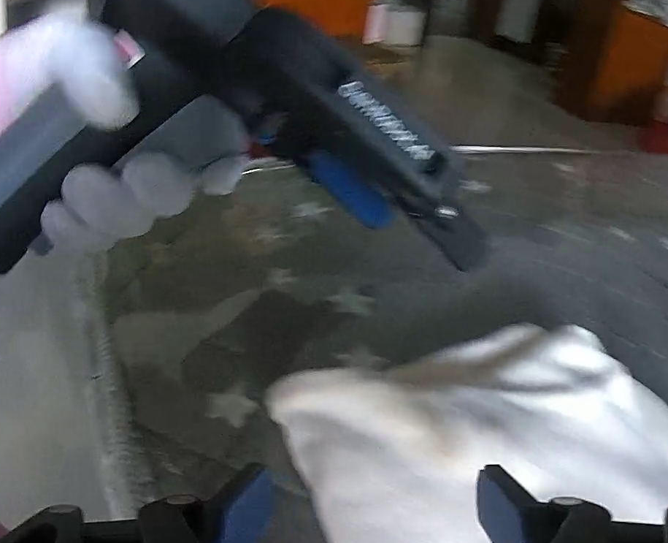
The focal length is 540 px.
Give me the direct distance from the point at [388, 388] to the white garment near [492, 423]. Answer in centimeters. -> Around 4.1cm.
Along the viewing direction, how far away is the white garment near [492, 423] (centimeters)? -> Around 18.9cm.
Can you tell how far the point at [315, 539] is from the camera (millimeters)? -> Around 173mm.
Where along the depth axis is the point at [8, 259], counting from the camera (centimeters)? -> Around 17.3cm.
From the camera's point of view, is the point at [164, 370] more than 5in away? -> Yes.
